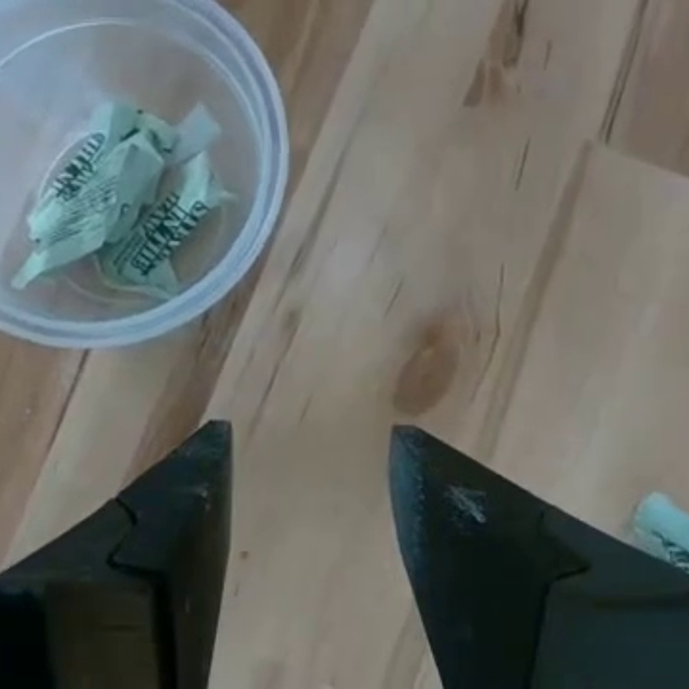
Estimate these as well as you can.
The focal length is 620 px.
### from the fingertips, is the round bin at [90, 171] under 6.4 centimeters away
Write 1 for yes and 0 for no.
0

